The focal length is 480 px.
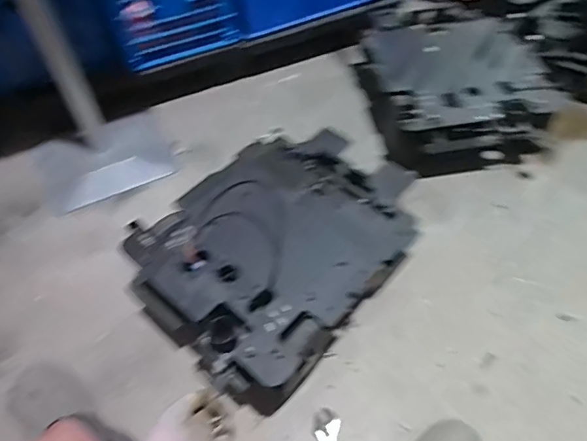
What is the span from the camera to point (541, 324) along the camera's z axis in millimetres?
989

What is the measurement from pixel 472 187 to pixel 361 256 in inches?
17.88

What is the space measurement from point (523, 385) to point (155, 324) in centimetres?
75.7

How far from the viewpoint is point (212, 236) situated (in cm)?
95.2

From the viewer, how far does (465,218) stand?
114.0 cm

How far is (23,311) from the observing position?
1.036 meters

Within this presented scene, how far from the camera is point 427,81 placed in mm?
1267

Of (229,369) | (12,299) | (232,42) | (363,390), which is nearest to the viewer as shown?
(229,369)

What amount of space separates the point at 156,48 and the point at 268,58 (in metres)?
0.349

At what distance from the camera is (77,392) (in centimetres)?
88.7

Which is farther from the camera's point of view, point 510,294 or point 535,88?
point 535,88

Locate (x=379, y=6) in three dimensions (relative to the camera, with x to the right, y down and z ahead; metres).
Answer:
(0.273, -0.679, 1.517)

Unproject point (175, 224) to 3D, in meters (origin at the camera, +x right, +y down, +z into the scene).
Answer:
(-0.241, 0.009, 0.978)

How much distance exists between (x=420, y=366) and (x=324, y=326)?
0.847 feet

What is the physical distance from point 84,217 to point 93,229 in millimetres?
56

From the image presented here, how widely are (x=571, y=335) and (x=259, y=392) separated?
0.638 meters

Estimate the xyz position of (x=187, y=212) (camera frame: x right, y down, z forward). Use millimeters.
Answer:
(-221, -17, 1003)

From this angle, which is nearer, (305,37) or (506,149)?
(506,149)

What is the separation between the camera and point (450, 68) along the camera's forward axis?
1287 millimetres

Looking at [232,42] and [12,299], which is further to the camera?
[232,42]

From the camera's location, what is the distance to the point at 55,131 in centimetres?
134.0

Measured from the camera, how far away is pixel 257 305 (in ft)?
2.869

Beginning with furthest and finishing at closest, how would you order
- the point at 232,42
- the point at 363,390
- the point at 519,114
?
the point at 232,42 → the point at 519,114 → the point at 363,390
